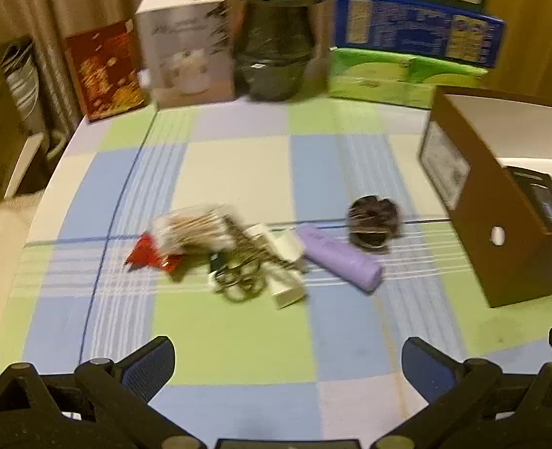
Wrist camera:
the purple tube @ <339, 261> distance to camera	34.8cm
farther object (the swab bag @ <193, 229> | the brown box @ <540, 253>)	the swab bag
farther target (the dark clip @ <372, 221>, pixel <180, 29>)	pixel <180, 29>
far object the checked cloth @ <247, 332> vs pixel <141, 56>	pixel <141, 56>
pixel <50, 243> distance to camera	38.9cm
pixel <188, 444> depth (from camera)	5.8cm
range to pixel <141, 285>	35.2cm
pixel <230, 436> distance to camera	25.1cm
